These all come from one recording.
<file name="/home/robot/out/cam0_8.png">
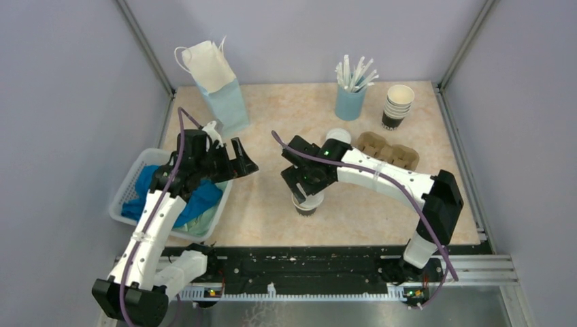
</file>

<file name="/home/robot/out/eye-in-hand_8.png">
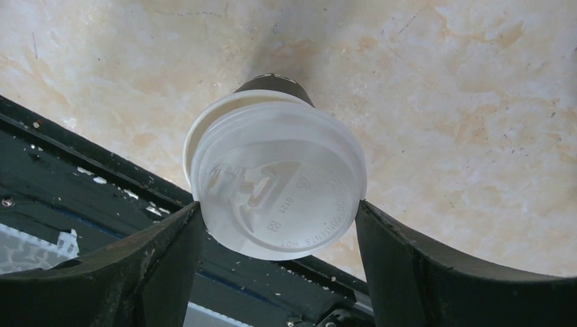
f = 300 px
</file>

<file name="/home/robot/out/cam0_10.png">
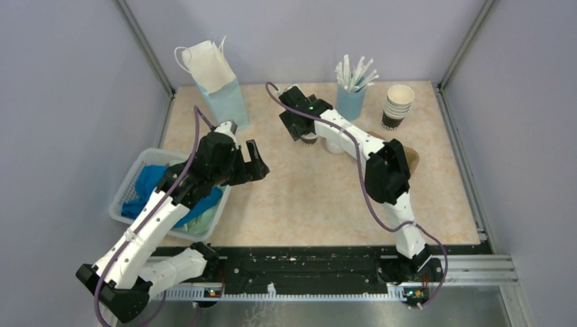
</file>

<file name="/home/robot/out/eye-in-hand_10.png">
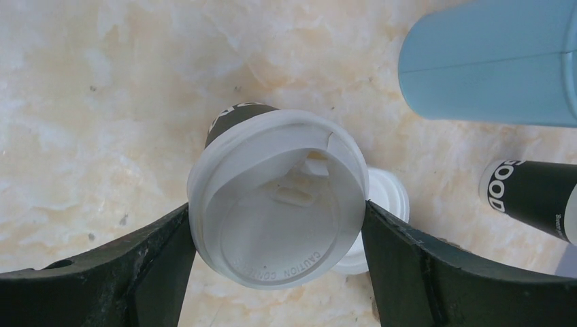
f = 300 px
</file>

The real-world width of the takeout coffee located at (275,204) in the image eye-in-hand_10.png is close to 3 in.
